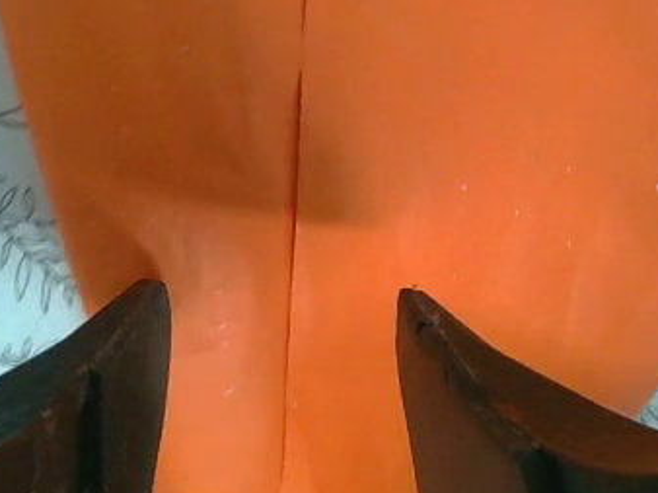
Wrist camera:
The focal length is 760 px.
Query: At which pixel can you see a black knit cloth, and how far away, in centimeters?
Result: I'd need a view that shows the black knit cloth, and this one doesn't.
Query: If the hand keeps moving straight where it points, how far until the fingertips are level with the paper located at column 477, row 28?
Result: Roughly 6.3 centimeters ahead of the tips.
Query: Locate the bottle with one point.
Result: There isn't a bottle in this view.
